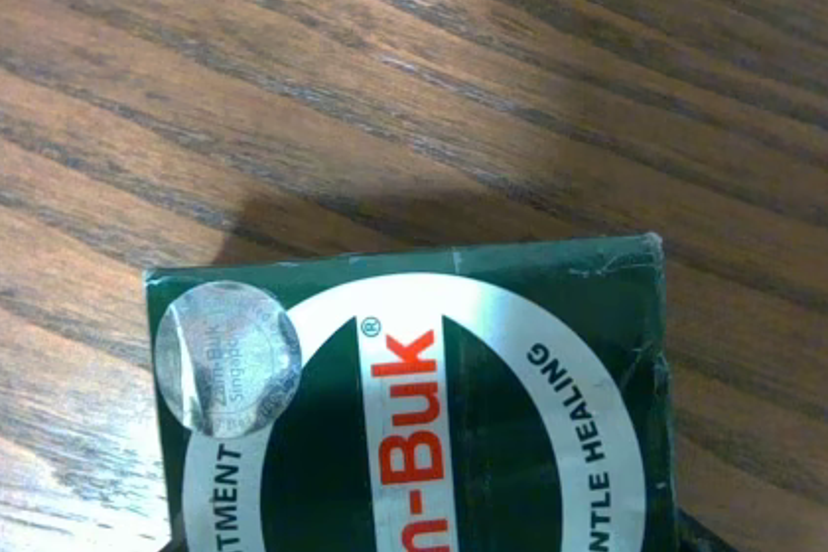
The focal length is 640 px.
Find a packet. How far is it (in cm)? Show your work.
Position in the image: (411, 397)
Opposite edges: (169, 497), (668, 462)
Size in pixels = √((668 - 169)² + (497 - 462)²) = 500 px
Actual size ≈ 5.8 cm
Distance from the camera = focal length · actual size / size in pixels = 640 · 5.8 / 500 = 7.4 cm
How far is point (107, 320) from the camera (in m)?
0.099
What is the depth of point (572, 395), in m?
0.074
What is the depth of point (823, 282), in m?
0.098
